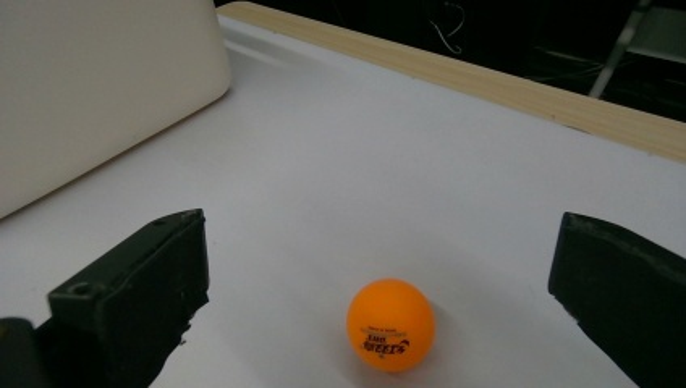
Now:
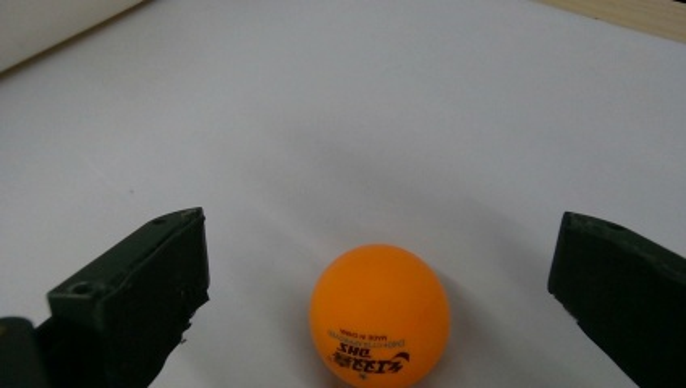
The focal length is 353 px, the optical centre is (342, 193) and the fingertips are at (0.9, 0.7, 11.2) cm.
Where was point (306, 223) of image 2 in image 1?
[338, 265]
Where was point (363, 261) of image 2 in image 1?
[381, 286]
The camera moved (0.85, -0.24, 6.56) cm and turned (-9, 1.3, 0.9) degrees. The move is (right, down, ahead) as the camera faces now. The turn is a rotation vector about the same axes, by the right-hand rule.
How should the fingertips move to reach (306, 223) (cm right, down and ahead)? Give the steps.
Match in image 1: (338, 265)
Lens distortion: small
With the camera's turn undone = (338, 265) rotated by (9, -1.3, -0.9) degrees = (331, 209)
Shift in x = 331 - 306 = 25 px
Pixels from centre = 331 - 342 = -11 px
Depth = (focal length · move right - pixels from centre · move ahead) / shift = (353 · 0.85 - (-11) · 6.56) / 25 = (300.05 - (-72.16)) / 25 = 372.21 / 25 = 14.9 cm
Right of the camera = (x - centre x) · depth / focal length = (306 - 342) · 14.9 / 353 = -1.5 cm
Down from the camera = (y - centre y) · depth / focal length = (223 - 193) · 14.9 / 353 = 1.3 cm
From the fingertips = (right, down, depth) - fingertips = (-1.5, 1.3, 14.9) - (0.9, 0.7, 11.2) = (-2.4, 0.6, 3.7) cm
Between the fingers? no
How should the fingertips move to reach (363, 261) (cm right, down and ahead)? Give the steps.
Match in image 1: (381, 286)
Lens distortion: small
With the camera's turn undone = (381, 286) rotated by (9, -1.3, -0.9) degrees = (373, 228)
Shift in y = 228 - 261 = -33 px
Pixels from centre = 228 - 193 = 35 px
Depth = (focal length · move down - pixels from centre · move ahead) / shift = (353 · (-0.24) - 35 · 6.56) / (-33) = (-84.72 - 229.6) / (-33) = -314.32 / (-33) = 9.5 cm
Right of the camera = (x - centre x) · depth / focal length = (363 - 342) · 9.5 / 353 = 0.6 cm
Down from the camera = (y - centre y) · depth / focal length = (261 - 193) · 9.5 / 353 = 1.8 cm
From the fingertips = (right, down, depth) - fingertips = (0.6, 1.8, 9.5) - (0.9, 0.7, 11.2) = (-0.3, 1.1, -1.7) cm
Between the fingers? yes
